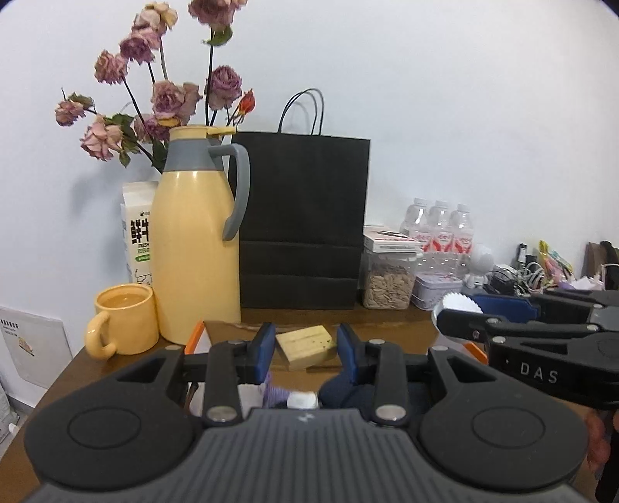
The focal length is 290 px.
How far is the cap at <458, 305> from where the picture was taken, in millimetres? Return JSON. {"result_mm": 176}
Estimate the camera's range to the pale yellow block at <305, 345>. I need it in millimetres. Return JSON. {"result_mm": 148}
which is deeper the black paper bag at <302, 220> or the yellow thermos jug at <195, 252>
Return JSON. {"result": "black paper bag"}
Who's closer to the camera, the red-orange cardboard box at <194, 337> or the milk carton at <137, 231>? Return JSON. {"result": "red-orange cardboard box"}
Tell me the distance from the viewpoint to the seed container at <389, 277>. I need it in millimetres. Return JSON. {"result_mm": 544}
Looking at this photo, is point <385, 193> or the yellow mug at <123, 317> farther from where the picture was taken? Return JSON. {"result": "point <385, 193>"}
